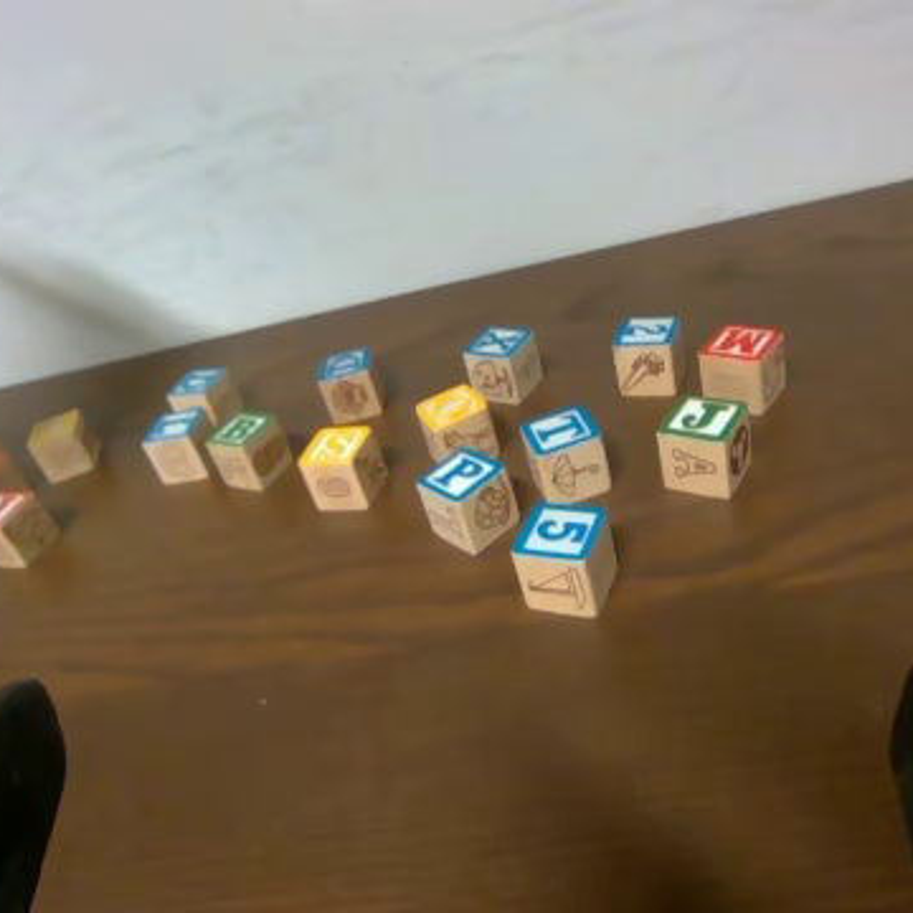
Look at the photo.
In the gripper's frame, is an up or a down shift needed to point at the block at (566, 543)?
Down.
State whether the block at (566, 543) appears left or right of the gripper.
Right.
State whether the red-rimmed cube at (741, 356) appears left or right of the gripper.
Right.
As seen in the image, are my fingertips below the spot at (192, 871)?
No.
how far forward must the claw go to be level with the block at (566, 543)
19.0 centimeters.
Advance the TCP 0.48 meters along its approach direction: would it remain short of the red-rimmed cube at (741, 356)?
No.
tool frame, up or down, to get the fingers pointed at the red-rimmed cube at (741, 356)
Down.
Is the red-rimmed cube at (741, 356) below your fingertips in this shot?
No.
